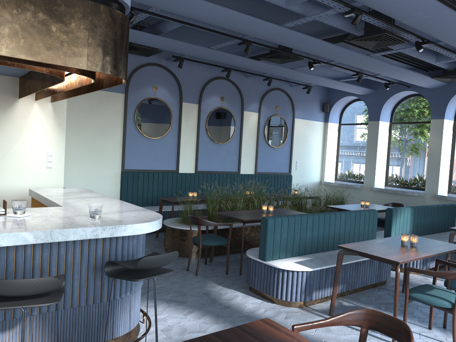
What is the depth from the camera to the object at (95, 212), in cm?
301.8
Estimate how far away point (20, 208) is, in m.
2.87
